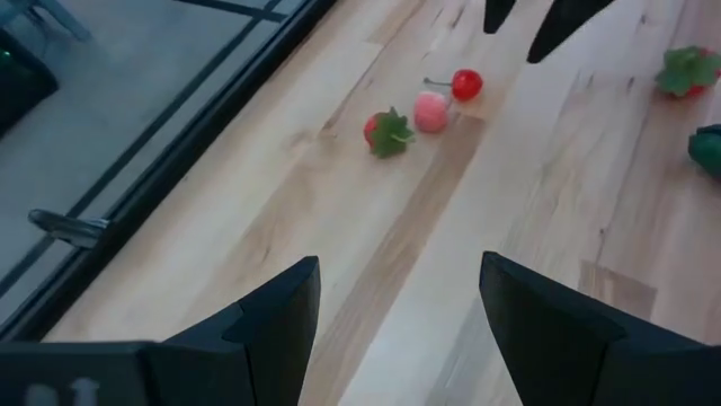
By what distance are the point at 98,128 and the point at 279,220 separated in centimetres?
207.9

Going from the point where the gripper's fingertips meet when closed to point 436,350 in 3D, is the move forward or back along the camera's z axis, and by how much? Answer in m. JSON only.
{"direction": "forward", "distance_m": 0.107}

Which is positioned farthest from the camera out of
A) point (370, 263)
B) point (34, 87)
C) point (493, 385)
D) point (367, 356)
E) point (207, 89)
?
point (34, 87)

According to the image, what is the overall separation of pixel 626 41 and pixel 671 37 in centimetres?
3.1

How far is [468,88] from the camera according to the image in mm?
292

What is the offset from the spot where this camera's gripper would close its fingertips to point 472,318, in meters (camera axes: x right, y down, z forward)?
(0.056, 0.049, 0.111)

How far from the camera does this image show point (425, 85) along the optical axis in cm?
32.4

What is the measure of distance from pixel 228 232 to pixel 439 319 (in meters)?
0.176

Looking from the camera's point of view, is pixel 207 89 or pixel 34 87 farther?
pixel 34 87

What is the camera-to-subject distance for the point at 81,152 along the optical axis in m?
1.787

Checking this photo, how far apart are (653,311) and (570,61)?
0.206 meters

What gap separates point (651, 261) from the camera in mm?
215

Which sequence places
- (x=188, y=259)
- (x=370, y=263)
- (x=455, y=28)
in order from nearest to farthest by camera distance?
1. (x=370, y=263)
2. (x=188, y=259)
3. (x=455, y=28)

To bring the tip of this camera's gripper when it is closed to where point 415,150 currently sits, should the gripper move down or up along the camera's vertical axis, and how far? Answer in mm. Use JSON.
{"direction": "up", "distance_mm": 64}

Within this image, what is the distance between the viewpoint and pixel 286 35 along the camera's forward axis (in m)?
0.379

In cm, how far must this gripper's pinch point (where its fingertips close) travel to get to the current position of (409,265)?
14.0

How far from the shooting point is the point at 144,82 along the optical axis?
6.449ft

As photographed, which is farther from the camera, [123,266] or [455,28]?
[455,28]

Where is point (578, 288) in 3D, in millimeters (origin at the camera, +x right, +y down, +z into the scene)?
(128, 48, 217)

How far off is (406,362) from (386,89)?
0.755 feet

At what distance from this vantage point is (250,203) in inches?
11.84

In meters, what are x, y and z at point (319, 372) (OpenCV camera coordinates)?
(-0.028, 0.102, 0.225)

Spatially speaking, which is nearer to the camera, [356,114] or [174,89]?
[356,114]

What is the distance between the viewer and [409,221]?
26.2cm

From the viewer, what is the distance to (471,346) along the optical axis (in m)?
0.213

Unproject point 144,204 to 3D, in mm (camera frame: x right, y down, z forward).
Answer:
(-189, -2, 312)

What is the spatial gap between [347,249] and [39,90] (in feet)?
8.972
